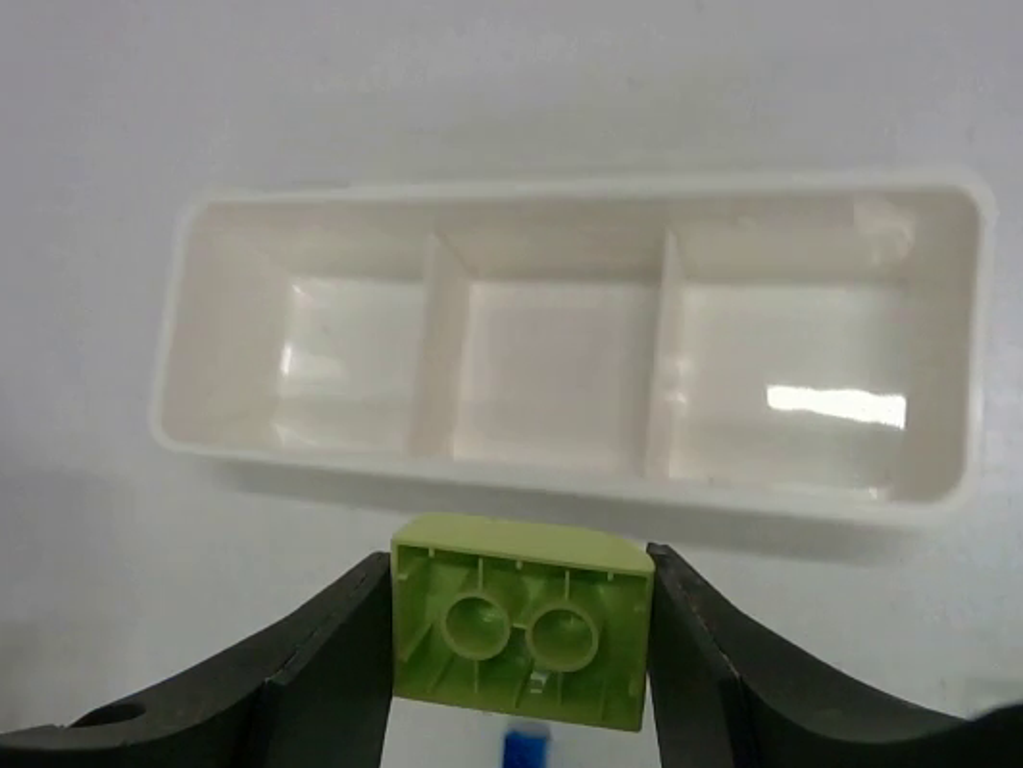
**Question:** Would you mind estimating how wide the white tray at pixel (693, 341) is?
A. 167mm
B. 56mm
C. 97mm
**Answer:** C. 97mm

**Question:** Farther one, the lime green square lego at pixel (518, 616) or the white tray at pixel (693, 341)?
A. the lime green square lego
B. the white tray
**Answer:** B. the white tray

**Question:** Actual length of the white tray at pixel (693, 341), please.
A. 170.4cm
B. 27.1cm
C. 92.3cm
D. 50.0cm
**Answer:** B. 27.1cm

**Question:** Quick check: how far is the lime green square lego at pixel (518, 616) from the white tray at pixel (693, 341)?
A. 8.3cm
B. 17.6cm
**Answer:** B. 17.6cm

